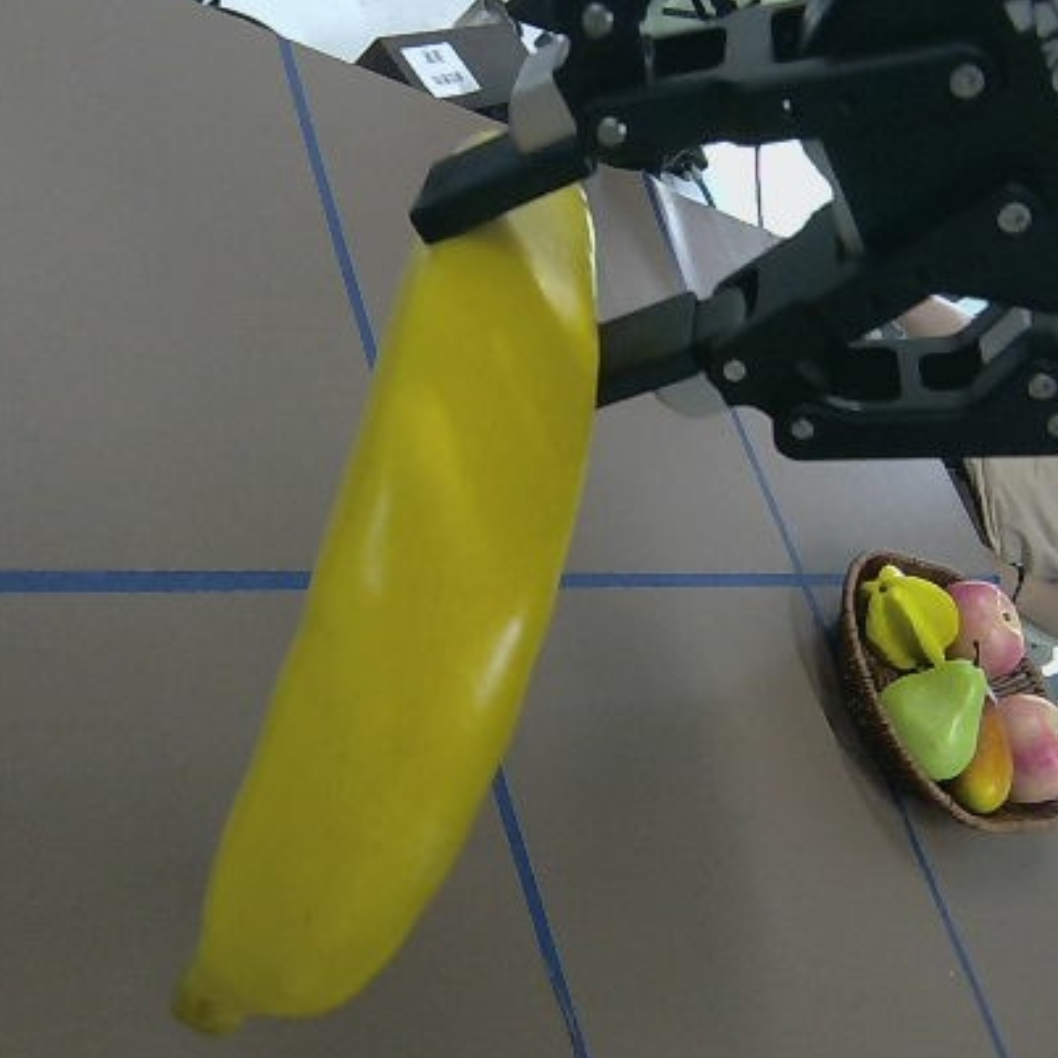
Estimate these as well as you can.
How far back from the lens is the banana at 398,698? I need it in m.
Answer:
That's 0.203 m.
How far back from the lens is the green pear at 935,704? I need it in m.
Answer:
That's 0.876 m.
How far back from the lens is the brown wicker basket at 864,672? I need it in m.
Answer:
That's 0.880 m.
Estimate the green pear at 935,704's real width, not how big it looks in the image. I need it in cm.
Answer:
Something like 6.7 cm.
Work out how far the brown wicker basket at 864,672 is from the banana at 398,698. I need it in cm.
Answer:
Somewhere around 73.6 cm.
